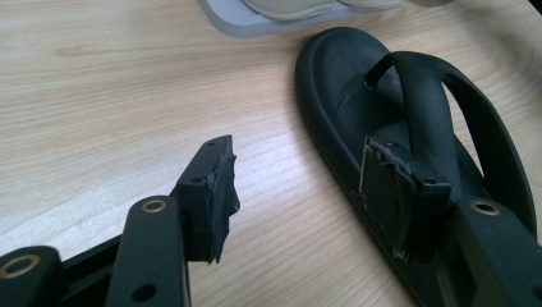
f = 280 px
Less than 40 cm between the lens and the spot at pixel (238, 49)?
yes
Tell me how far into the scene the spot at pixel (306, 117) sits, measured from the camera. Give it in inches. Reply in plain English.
The range from the camera to the spot at pixel (306, 117) is 7.7 in.
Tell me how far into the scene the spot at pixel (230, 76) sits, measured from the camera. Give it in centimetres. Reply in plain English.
The depth of the spot at pixel (230, 76) is 20.1 cm.
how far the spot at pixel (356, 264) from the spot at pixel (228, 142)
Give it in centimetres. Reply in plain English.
The direct distance between the spot at pixel (356, 264) and the spot at pixel (228, 142) works out to 12.3 cm.
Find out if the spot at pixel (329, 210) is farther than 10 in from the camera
no
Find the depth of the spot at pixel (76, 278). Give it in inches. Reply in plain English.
From the viewpoint of this photo, the spot at pixel (76, 278) is 2.5 in away.
